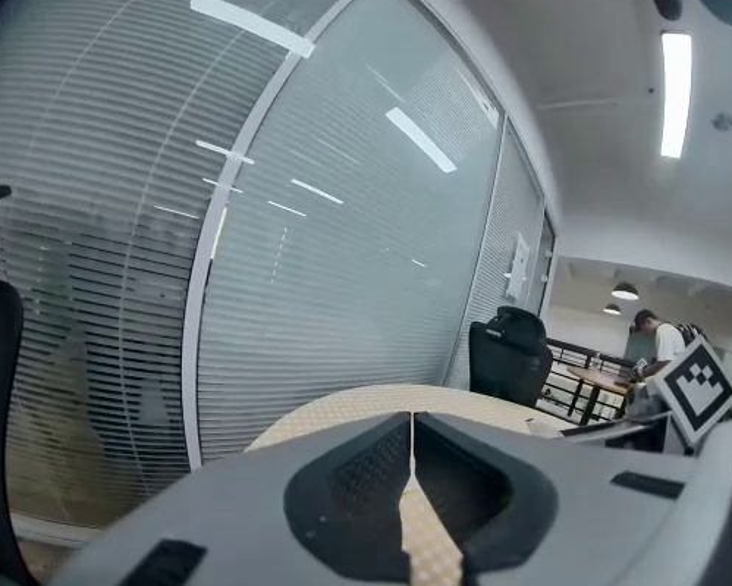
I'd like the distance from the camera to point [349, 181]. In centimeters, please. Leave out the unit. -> 61.0
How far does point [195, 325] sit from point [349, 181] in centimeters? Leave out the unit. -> 53.6
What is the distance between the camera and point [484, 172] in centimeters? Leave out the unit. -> 98.9
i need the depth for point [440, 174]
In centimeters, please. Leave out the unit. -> 80.6
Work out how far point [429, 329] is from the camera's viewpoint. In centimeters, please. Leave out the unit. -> 92.1
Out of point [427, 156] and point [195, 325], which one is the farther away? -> point [427, 156]
